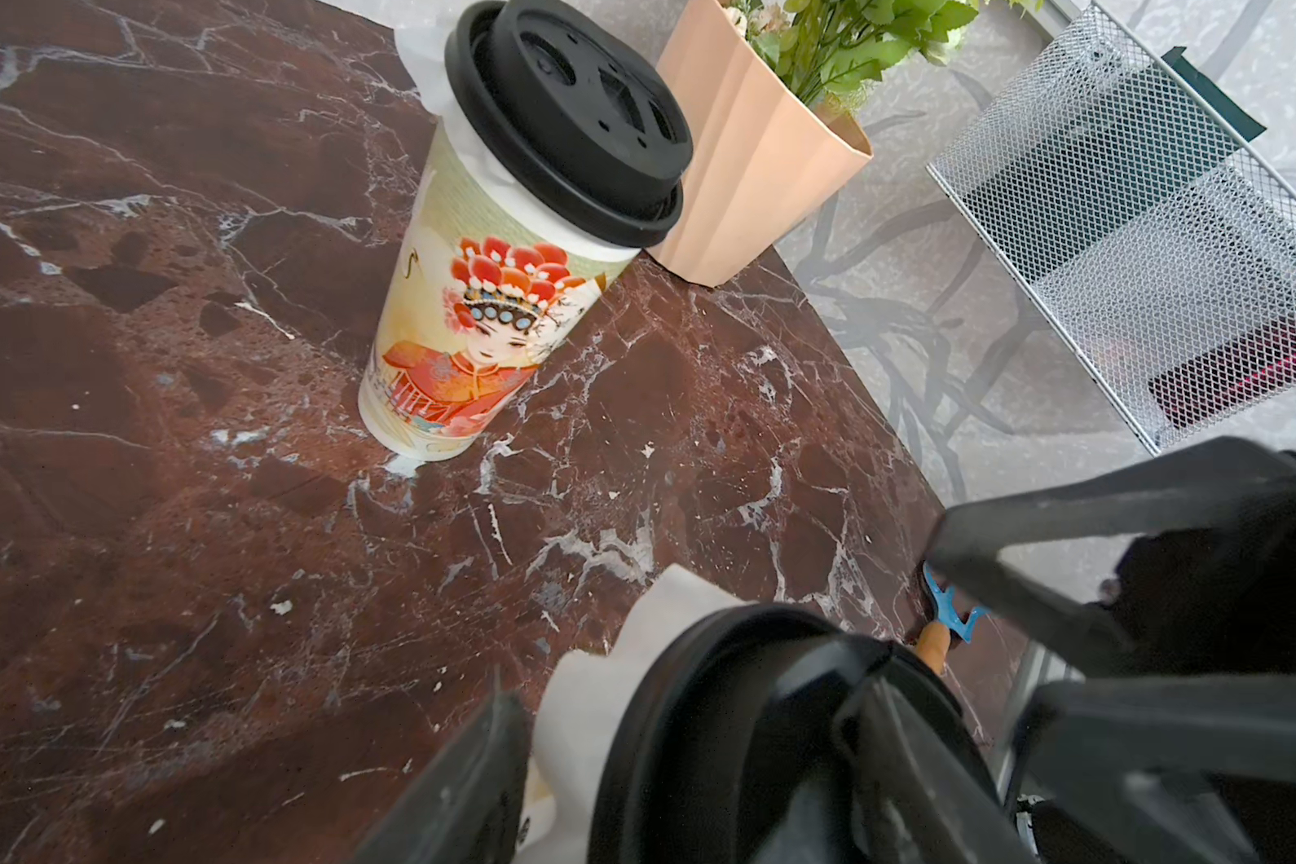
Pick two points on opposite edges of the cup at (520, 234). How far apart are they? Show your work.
Actual span ~ 7.9 cm
Edges: (412, 213), (633, 256)
Span in pixels = sqrt((633 - 412)**2 + (256 - 213)**2) = 225 px
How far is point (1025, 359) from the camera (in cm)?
64.8
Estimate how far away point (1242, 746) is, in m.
0.076
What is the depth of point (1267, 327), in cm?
46.6
